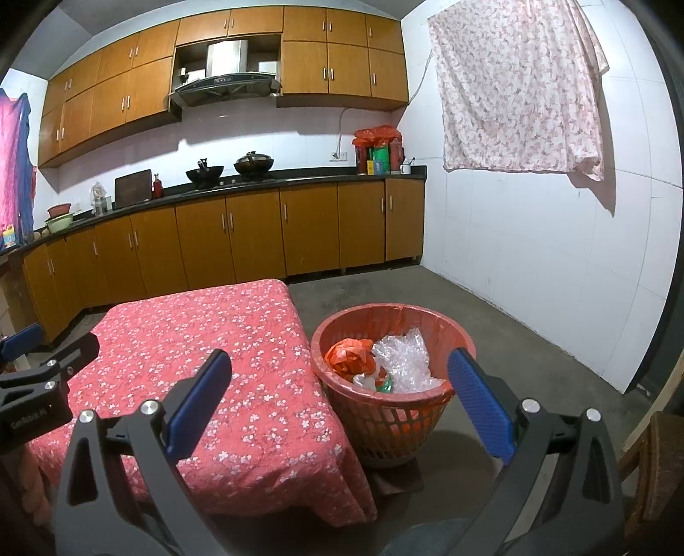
Query: Tell me the distance from the viewpoint to the point at (449,135). In inches, please.
Result: 61.2
Query: In this image, is the spot located at (387,421) over 10 inches away from the camera?
Result: yep
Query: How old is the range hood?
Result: Can't tell from the photo
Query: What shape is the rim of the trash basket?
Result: Round
Query: Is the point at (427,208) farther from the camera than the crumpled orange bag located at (348,357), or is it the other way around?
Result: point at (427,208)
Query: Please identify which of the point at (271,411) and the point at (554,331) is nearest the camera.
Result: point at (271,411)
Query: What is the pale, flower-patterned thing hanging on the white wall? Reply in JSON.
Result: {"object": "cloth"}
